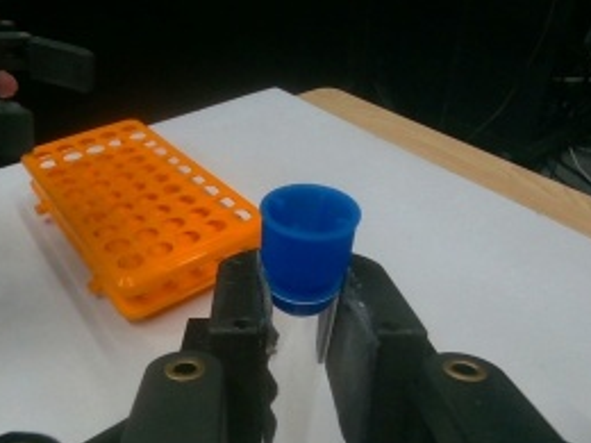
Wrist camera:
Imagine someone sliding the orange rack seen at (153, 216) over to the blue cap seen at (310, 212). Right or left, in the image?
Right.
Does sliding the blue cap seen at (310, 212) across to the orange rack seen at (153, 216) bring it closer to the camera or take it farther from the camera?
Farther.
Is the blue cap seen at (310, 212) narrow enough for fingers limited to a 0.036 metres opening?
Yes.
